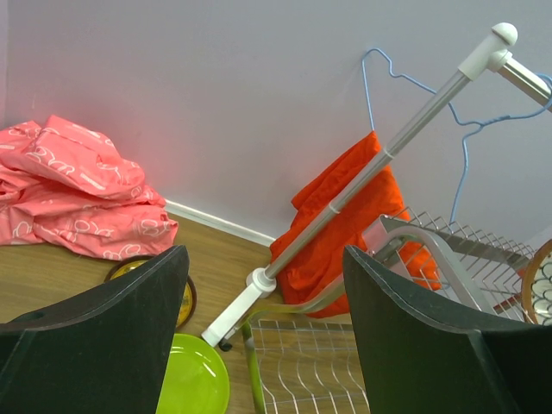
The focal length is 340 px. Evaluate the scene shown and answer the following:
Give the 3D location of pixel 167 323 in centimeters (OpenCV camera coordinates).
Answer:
(-4.1, 4.2, 12.4)

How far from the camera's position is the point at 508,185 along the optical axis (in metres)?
0.764

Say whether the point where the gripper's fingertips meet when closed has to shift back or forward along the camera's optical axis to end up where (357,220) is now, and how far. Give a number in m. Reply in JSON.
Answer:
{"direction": "forward", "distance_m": 0.406}

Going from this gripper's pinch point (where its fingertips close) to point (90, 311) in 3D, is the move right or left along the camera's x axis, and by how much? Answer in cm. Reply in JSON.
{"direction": "left", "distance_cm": 3.7}

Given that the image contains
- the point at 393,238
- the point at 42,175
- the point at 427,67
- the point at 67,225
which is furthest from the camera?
the point at 427,67

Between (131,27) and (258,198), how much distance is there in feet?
1.292

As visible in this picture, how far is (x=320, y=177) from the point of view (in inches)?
25.40

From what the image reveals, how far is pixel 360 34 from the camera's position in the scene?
54.1 centimetres

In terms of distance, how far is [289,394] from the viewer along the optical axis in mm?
574

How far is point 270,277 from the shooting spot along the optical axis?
673 mm

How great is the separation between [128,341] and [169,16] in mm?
546

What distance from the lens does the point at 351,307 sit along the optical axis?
134mm

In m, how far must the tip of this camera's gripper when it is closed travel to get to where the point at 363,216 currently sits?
0.425

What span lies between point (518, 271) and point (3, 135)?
860 mm

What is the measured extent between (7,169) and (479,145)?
2.735 feet

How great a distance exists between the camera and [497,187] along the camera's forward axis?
768 mm

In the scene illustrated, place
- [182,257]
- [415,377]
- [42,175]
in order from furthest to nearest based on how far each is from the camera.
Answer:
[42,175]
[182,257]
[415,377]

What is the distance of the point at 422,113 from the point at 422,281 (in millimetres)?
237

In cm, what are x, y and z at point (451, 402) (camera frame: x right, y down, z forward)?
(3.2, 3.6, 6.3)

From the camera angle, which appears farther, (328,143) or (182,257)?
(328,143)

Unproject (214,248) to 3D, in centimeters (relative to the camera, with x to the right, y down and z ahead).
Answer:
(-13.5, 7.9, 71.2)

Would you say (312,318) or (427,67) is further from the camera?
(312,318)

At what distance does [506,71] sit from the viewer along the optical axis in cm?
38.8

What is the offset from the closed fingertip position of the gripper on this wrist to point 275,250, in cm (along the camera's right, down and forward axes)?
(0.1, 6.3, 55.4)

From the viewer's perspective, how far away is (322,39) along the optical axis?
542 mm

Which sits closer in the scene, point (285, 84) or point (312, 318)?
point (285, 84)

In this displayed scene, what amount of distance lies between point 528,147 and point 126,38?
2.606 ft
